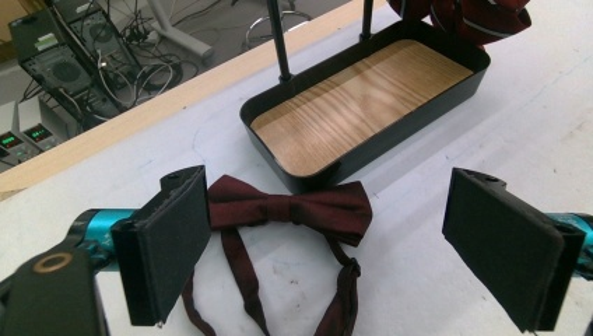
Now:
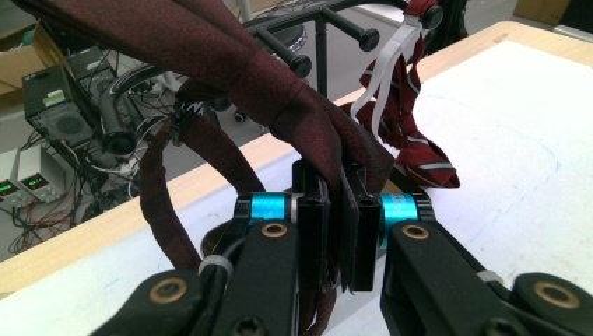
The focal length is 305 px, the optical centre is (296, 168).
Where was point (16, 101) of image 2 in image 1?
[5, 58]
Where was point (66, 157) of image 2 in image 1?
[66, 106]
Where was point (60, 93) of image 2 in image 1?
[52, 36]
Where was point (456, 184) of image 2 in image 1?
[527, 23]
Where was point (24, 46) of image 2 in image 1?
out of view
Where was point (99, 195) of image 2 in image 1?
hidden
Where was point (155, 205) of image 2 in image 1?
moved
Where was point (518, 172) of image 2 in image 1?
[578, 37]
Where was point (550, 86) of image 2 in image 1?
out of view
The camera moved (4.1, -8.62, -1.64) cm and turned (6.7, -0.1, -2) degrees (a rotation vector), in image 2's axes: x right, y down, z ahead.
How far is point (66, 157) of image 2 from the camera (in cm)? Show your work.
Same point in image 1: (66, 106)
Lens distortion: small
With the camera's turn undone = (66, 106) rotated by (-6.7, 0.1, 2) degrees = (73, 135)
Shift in y = 135 - 157 = -22 px
Pixels from centre = 135 - 168 = -33 px
Depth = (focal length × move down - pixels from centre × move ahead) / shift = (305 × (-8.62) - (-33) × (-1.64)) / (-22) = (-2629.1 - 54.12) / (-22) = -2683.22 / (-22) = 122.0 cm
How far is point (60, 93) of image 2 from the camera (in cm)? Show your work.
Same point in image 1: (52, 36)
Lens distortion: small
With the camera's turn undone = (52, 36) rotated by (-6.7, 0.1, 2) degrees = (67, 69)
Shift in y = 69 - 93 = -24 px
Pixels from centre = 69 - 168 = -99 px
Depth = (focal length × move down - pixels from centre × move ahead) / shift = (305 × (-8.62) - (-99) × (-1.64)) / (-24) = (-2629.1 - 162.36) / (-24) = -2791.46 / (-24) = 116.3 cm
